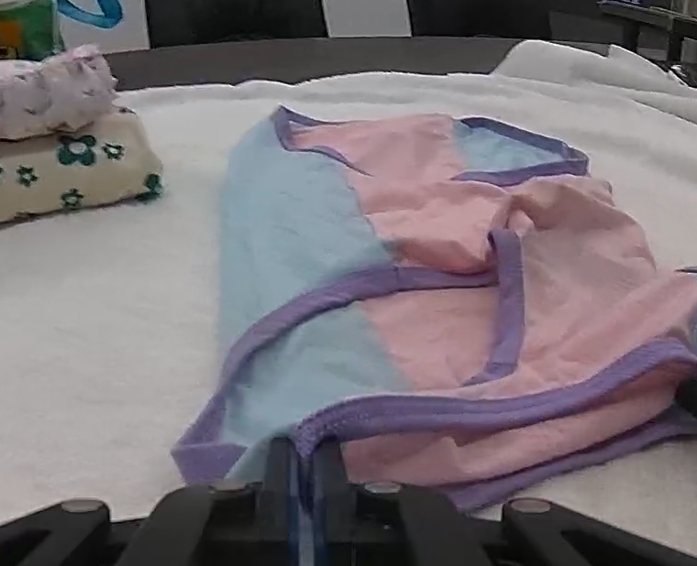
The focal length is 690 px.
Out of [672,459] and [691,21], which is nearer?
[672,459]

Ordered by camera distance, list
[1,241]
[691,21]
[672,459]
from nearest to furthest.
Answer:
[672,459]
[1,241]
[691,21]

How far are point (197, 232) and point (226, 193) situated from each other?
5.3cm

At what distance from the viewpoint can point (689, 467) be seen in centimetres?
20.9

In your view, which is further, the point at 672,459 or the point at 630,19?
the point at 630,19

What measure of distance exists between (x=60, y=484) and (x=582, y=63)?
0.796m

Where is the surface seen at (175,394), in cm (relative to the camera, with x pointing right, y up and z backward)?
(-6.2, -4.0, -23.8)

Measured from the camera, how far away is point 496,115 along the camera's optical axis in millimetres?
633

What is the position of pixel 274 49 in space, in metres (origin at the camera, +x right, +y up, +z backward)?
(-0.109, 0.356, -0.997)

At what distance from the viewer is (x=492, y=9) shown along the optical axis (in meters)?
1.814

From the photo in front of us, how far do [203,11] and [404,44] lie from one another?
2.582 feet

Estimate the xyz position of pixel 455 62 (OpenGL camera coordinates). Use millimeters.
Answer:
(160, 324, -966)

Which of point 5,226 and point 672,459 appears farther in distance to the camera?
point 5,226

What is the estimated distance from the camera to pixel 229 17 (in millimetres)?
1676

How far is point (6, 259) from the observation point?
329 millimetres

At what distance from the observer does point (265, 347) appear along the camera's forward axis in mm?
251

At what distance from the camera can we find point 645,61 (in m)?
0.825

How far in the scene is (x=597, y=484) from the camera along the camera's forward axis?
0.201 metres

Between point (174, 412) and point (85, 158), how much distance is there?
212 mm

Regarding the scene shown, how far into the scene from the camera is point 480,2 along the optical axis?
1.793 metres

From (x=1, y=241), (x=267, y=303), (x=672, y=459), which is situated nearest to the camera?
(x=672, y=459)

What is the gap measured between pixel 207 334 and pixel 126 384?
0.044 meters

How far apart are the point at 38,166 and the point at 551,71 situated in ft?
2.150
